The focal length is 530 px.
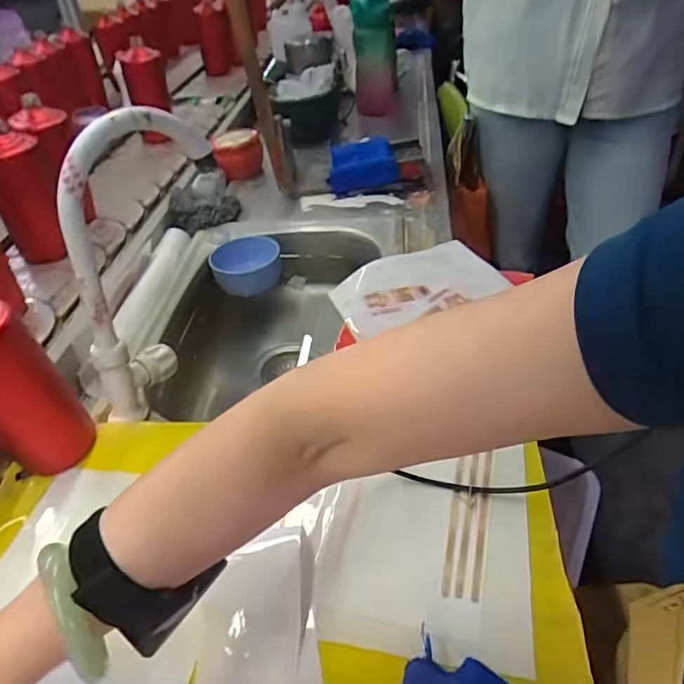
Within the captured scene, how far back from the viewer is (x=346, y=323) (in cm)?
67.0

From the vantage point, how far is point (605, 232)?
109.4 cm

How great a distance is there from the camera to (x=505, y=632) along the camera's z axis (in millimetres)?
373

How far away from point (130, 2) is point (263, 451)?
1703 millimetres

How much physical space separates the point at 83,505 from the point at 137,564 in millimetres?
275

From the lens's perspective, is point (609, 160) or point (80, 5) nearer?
point (609, 160)

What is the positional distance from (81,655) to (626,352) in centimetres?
29.5

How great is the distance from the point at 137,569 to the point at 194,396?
1.798ft

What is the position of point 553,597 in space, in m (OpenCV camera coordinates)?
(0.154, 0.187, 0.388)

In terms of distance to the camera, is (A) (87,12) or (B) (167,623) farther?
(A) (87,12)

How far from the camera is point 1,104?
110.6 cm

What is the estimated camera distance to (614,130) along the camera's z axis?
952mm

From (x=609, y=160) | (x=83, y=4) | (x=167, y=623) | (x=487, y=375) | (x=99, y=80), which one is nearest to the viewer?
(x=487, y=375)

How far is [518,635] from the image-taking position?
0.370 metres

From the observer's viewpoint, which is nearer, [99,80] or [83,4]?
[99,80]

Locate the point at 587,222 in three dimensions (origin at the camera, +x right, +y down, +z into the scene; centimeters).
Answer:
(48.8, -23.8, 105.6)

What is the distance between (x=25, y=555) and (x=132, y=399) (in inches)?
6.71

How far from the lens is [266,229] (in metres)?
0.924

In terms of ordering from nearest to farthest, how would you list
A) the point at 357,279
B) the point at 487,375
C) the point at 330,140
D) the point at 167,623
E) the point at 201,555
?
the point at 487,375, the point at 201,555, the point at 167,623, the point at 357,279, the point at 330,140

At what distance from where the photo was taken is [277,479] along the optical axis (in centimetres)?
28.5

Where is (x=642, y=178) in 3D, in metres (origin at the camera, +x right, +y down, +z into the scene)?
(0.595, -0.323, 1.051)

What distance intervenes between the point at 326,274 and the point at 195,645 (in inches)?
25.84

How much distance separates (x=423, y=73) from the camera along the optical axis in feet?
6.400
